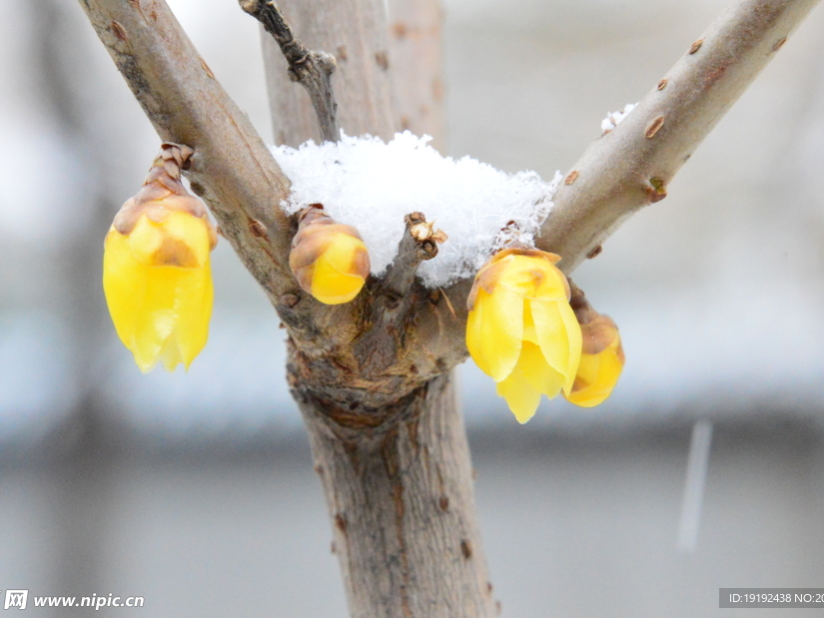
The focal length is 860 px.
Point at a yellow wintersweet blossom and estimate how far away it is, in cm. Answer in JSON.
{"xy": [161, 269], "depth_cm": 7.1}
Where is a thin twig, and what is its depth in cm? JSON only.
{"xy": [294, 54], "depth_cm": 8.6}
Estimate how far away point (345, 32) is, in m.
0.126
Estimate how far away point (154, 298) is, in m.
0.072
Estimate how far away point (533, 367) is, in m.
0.077
